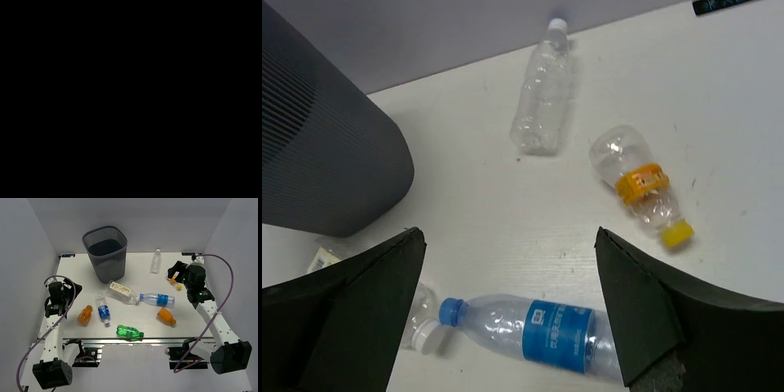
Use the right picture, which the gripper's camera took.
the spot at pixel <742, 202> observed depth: 351 millimeters.
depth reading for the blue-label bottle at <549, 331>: 317 millimeters.
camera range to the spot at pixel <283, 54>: 336 millimeters.
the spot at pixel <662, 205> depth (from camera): 345 millimeters.
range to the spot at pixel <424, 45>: 549 millimeters.
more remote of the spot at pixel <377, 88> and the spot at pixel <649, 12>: The spot at pixel <377, 88>.
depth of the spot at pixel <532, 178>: 454 millimeters.
